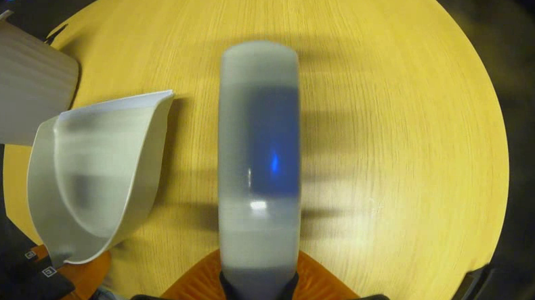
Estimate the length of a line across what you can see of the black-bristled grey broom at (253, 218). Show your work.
Actual size ≈ 3.5 cm
Edges: (219, 218), (299, 218)
Size in pixels = 299 - 219 = 80 px
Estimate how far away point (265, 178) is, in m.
0.086
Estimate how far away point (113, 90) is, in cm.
21.2
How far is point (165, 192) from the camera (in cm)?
19.4
